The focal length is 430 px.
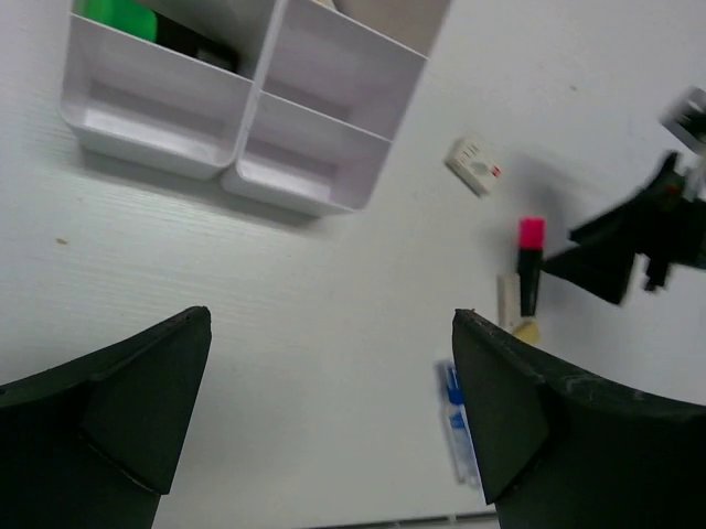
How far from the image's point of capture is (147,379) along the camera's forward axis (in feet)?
0.340

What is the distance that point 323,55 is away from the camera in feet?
0.941

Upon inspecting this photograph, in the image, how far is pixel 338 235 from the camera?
37.2 cm

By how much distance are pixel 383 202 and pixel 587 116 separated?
29.9cm

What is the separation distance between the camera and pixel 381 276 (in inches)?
15.40

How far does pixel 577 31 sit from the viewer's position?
48.9cm

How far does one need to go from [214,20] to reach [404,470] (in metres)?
0.401

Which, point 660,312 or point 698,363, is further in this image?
point 698,363

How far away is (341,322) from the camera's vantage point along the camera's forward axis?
376mm

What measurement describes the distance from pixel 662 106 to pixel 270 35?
571 millimetres

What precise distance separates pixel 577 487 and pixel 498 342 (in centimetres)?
4.3

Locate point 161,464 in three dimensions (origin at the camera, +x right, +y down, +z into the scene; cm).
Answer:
(-4.8, 5.1, 11.2)

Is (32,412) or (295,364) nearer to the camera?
(32,412)

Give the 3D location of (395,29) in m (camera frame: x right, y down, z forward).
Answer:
(0.036, -0.170, 0.304)

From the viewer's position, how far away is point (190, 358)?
13.2 centimetres

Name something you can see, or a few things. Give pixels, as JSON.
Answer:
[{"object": "green-capped highlighter", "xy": [119, 17]}, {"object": "box", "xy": [332, 193]}]

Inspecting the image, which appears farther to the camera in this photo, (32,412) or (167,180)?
(167,180)

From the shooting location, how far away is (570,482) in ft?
0.228
